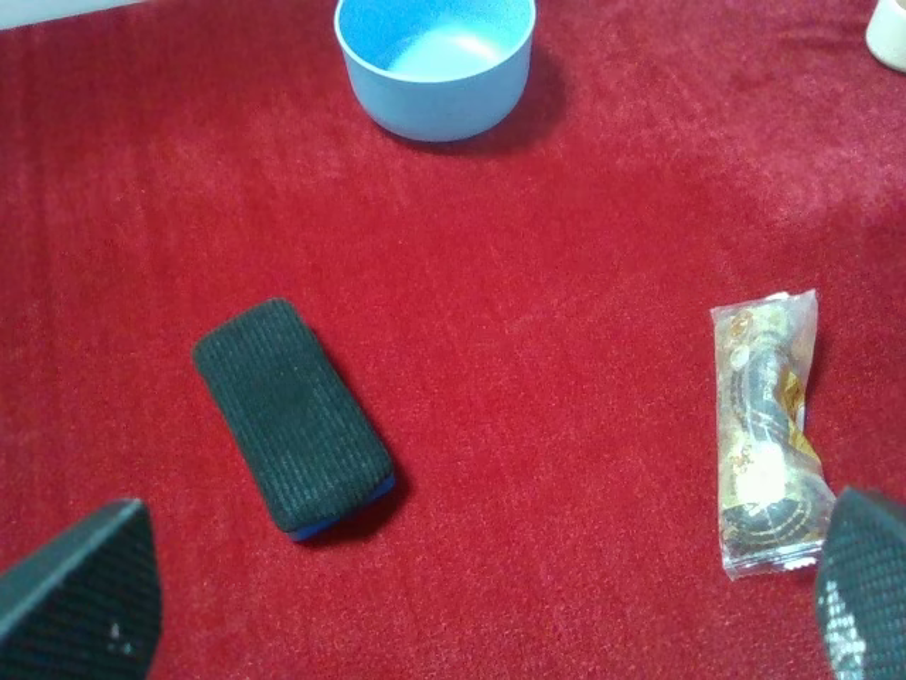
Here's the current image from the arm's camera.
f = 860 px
Query: Can you estimate how wide the sponge actually is in cm? Number only.
Result: 5.4
Query: Camera distance of the sponge in cm? Number only.
Result: 38.1
